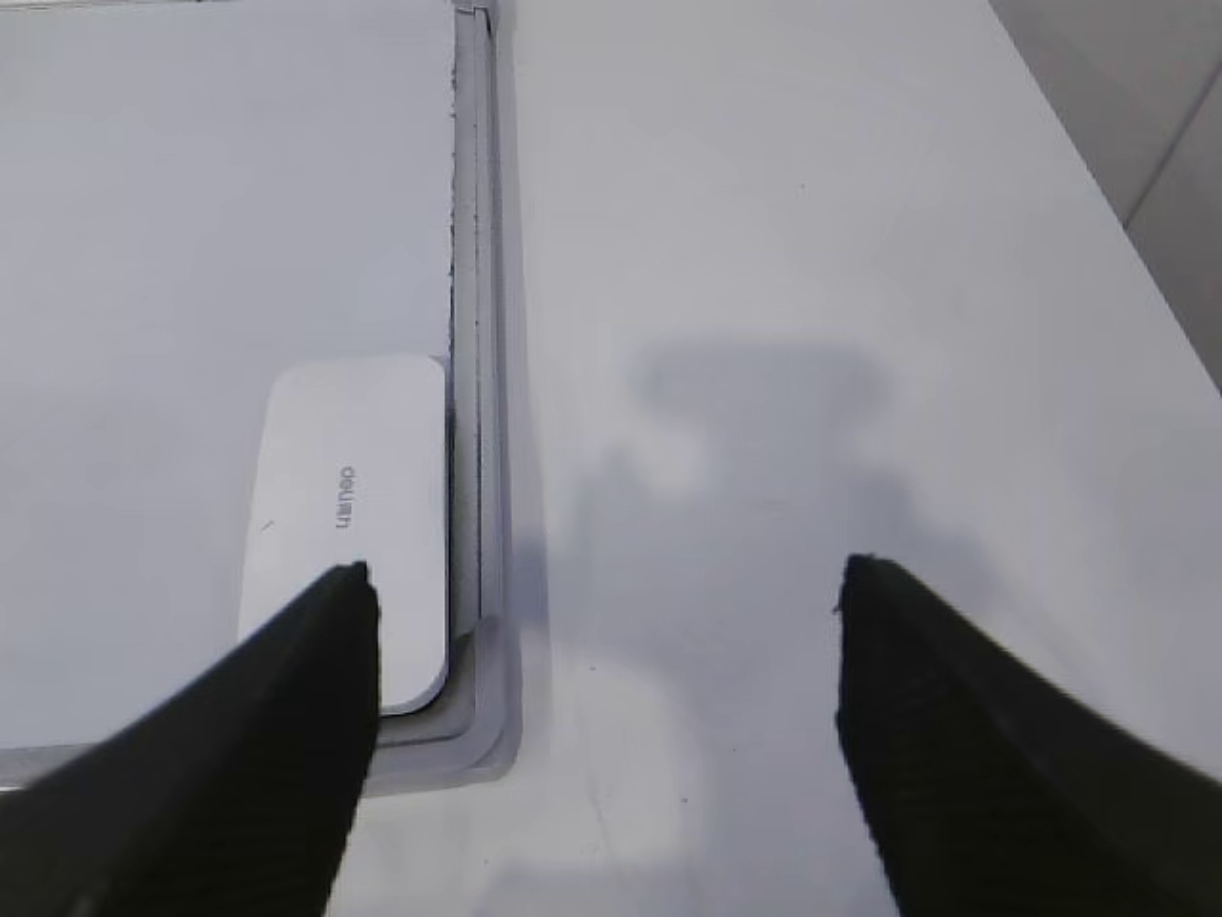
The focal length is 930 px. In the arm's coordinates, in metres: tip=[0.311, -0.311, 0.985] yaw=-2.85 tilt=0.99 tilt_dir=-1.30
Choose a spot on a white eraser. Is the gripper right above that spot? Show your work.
White eraser: pixel (350, 488)
Spot straight below the gripper: (578, 848)
Offset right in the picture ≈ -0.074 m
Offset up in the picture ≈ 0.102 m
Picture right, in the arm's axes = (cos(yaw), sin(yaw)) = (cos(-2.85), sin(-2.85)) = (-0.958, -0.287)
Picture up, in the arm's axes = (-sin(yaw), cos(yaw)) = (0.287, -0.958)
Move = offset right × picture right + offset up × picture up = -0.074 × (-0.958, -0.287) + 0.102 × (0.287, -0.958) = (0.100, -0.076) m
New position = tip + move = (0.311, -0.311) + (0.100, -0.076) = (0.411, -0.387) m
Distance to move = √(0.100² + (-0.076)²) = 0.126 m
Lined up (within 0.02 m)? 0.126 ≥ 0.02, so no
